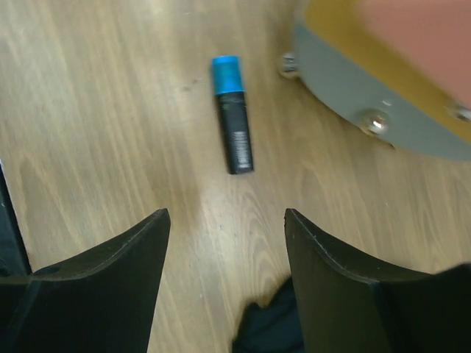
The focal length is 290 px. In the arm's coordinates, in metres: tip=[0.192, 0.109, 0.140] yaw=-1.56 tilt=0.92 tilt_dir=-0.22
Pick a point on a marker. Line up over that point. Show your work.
Marker: pixel (233, 118)
Going straight down, the gripper lands at: (192, 201)
Error right in the image ~ 0.034 m
Error up in the image ~ 0.075 m
Image right, in the arm's axes = (cos(yaw), sin(yaw)) = (cos(-1.56), sin(-1.56)) = (0.011, -1.000)
Image up, in the arm's axes = (-sin(yaw), cos(yaw)) = (1.000, 0.011)
Move = error right * image right + error up * image up = 0.034 * (0.011, -1.000) + 0.075 * (1.000, 0.011) = (0.075, -0.033) m
New position = tip + move = (0.192, 0.109) + (0.075, -0.033) = (0.267, 0.076) m
Distance to move = sqrt(0.075**2 + (-0.033)**2) = 0.082 m
Lined up already (within 0.02 m)? 0.082 >= 0.02, so no
